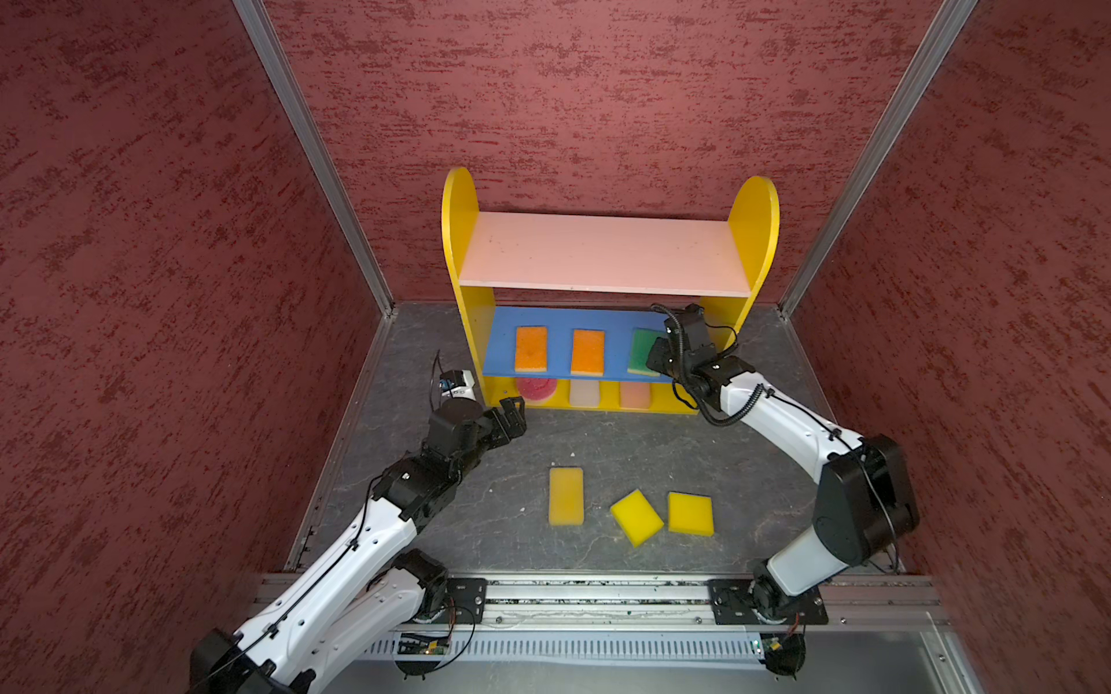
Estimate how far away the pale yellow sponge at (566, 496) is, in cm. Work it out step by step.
Edge pixels: (566, 467), (566, 525)
Real size ≈ 11.7 cm
Size in the image = 525 − 467 = 58 px
Focal length ≈ 420 px
Distance = focal length × real size / size in the image = 420 × 11.7 / 58 = 84.7 cm
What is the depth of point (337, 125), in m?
0.88
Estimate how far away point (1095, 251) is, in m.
0.54
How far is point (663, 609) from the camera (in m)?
0.74
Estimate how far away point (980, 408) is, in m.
0.69
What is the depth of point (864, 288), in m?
0.96
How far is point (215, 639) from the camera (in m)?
0.40
